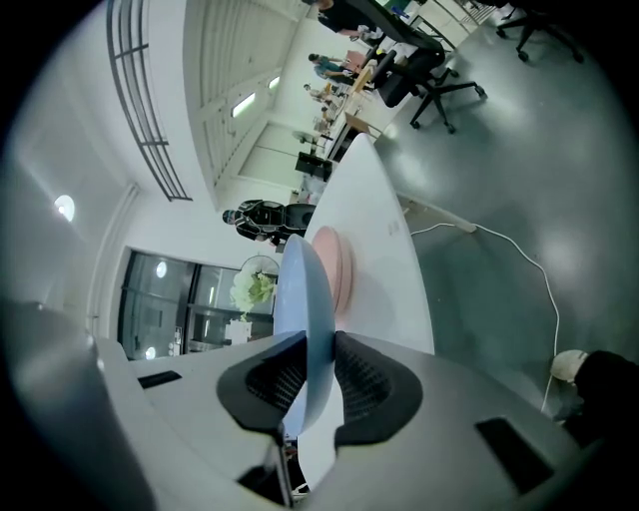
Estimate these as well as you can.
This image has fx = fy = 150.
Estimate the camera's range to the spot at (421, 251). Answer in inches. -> 39.8 inches or so.
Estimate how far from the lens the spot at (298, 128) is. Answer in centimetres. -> I'd say 537.7 centimetres.
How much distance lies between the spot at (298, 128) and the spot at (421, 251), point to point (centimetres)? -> The distance is about 742.7 centimetres.
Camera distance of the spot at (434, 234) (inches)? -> The spot at (434, 234) sits about 36.6 inches away.
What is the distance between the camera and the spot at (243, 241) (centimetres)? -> Maybe 329.1 centimetres.
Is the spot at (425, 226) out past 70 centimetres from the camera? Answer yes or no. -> Yes.
